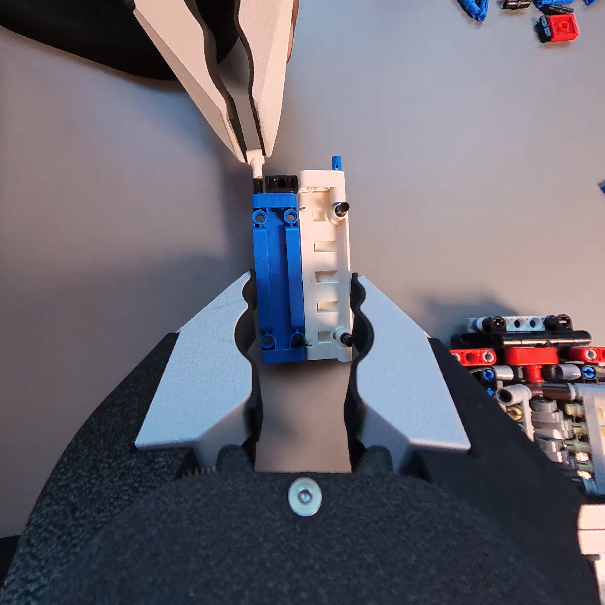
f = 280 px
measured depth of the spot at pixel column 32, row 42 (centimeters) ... 19
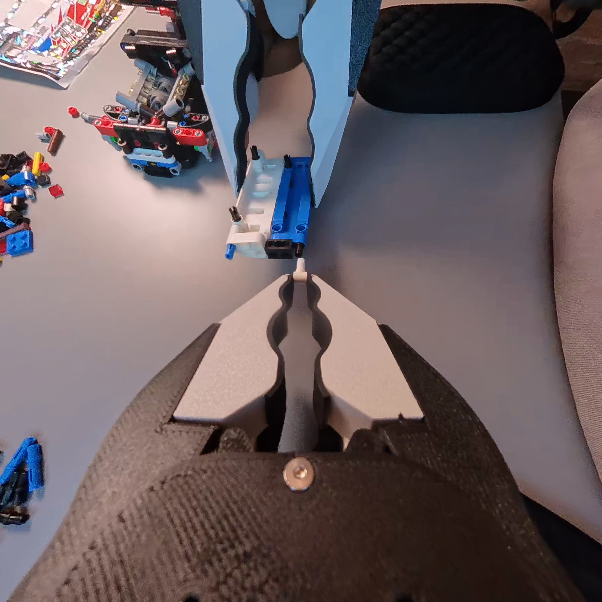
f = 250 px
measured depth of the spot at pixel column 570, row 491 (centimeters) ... 14
